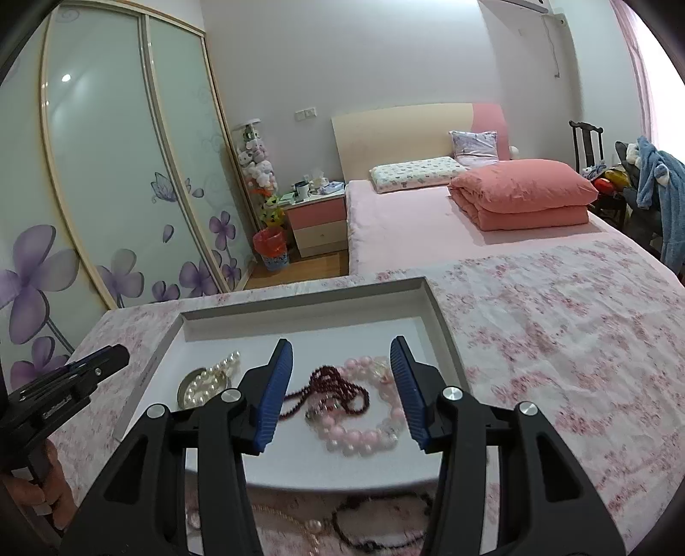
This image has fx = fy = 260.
Q: depth from camera for the spot at [285, 248]
[cm]
A: around 203.8 centimeters
Q: How far is the spot at [415, 270] from me, looking through this camera (cm)?
A: around 35.4 centimeters
Q: Depth to the spot at [225, 425], please. [cm]
A: around 6.1 centimeters
Q: please estimate depth for the spot at [352, 306]
[cm]
A: around 29.6 centimeters
Q: depth of the spot at [264, 484]
[cm]
A: around 12.4 centimeters
